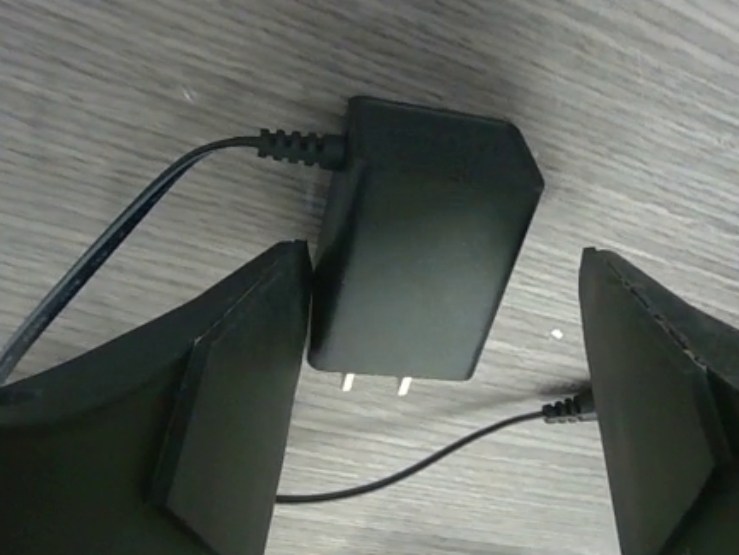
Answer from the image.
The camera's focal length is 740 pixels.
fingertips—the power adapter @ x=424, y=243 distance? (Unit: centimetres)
2.2 cm
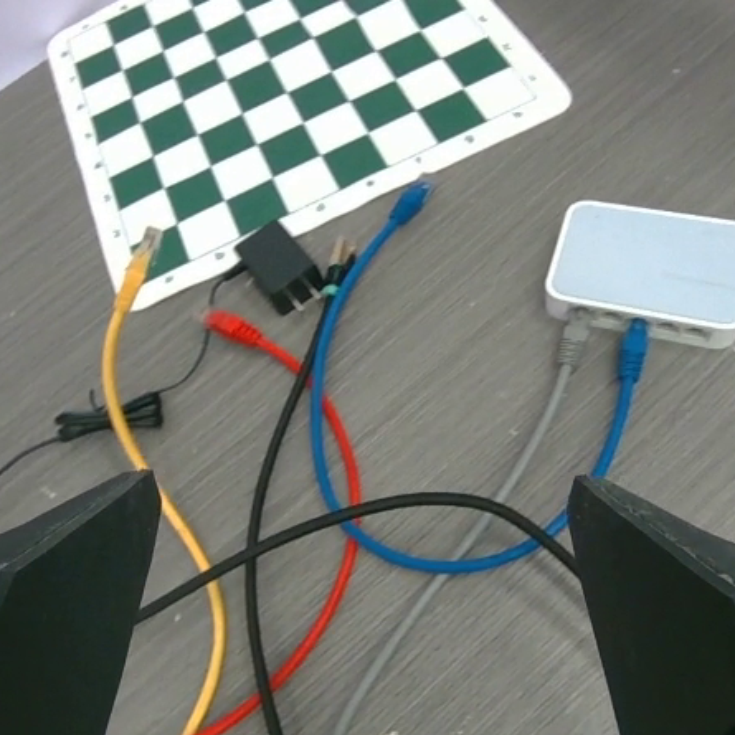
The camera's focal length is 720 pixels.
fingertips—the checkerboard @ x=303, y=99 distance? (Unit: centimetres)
44.6 cm
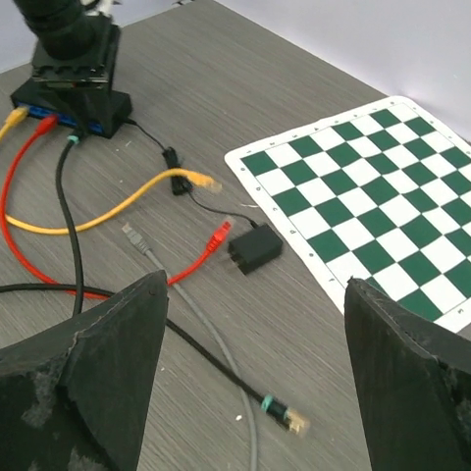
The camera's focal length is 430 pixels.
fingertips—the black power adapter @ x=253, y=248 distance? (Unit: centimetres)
30.0 cm
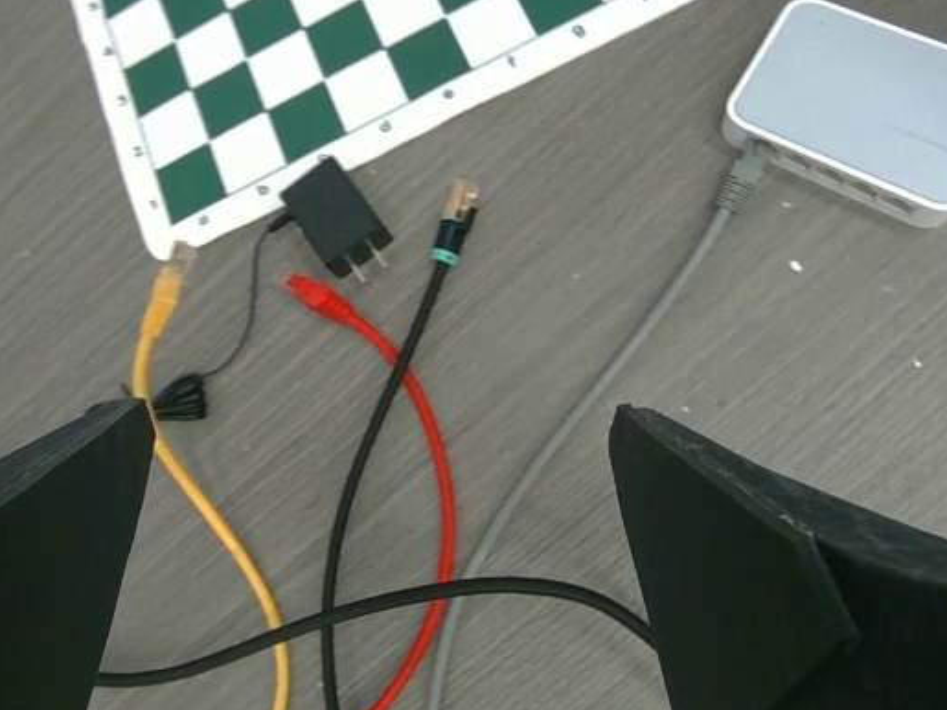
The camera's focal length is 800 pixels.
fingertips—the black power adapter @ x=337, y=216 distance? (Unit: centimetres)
25.2 cm
